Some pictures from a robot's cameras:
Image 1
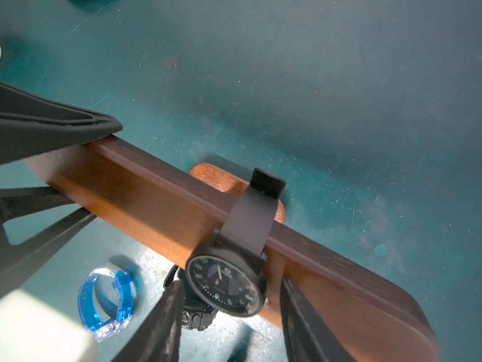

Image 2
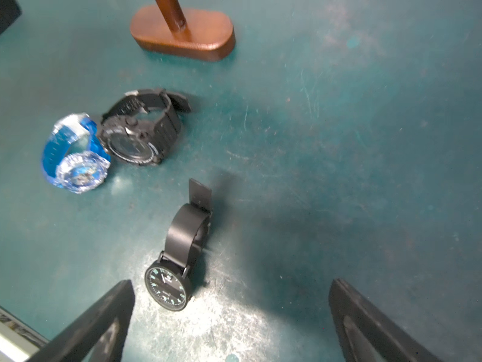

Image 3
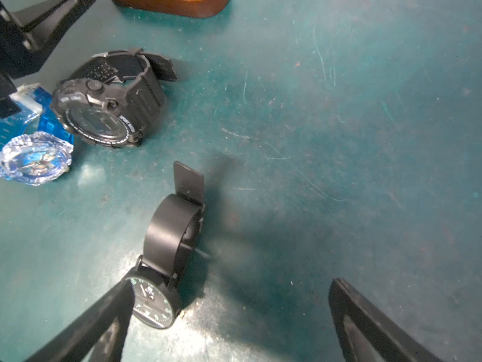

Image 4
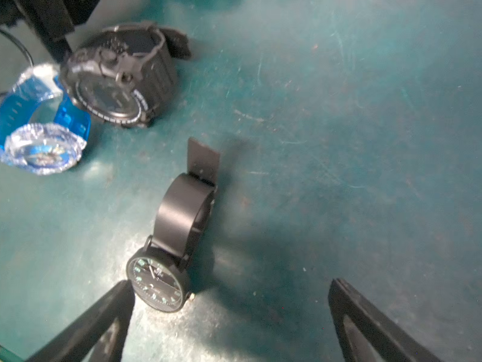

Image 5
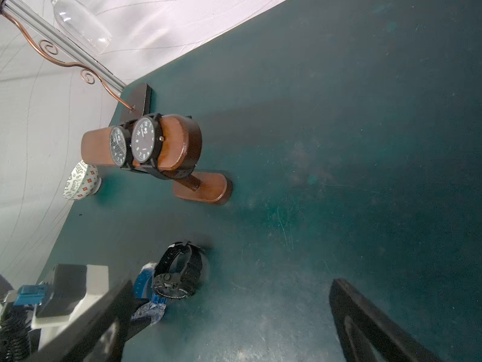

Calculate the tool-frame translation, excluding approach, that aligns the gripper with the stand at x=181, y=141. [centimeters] 4.2 cm to the left, then 3.6 cm up.
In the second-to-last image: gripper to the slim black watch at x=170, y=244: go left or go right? Left.
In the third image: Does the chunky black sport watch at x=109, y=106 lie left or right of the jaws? Left.
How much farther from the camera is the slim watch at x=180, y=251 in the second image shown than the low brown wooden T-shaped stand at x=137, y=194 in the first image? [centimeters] 3.6 cm.
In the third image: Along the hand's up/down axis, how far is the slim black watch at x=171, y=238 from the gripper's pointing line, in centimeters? 0.9 cm up.
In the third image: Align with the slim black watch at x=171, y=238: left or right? Left.
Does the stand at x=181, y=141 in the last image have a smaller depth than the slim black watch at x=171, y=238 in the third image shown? Nope.
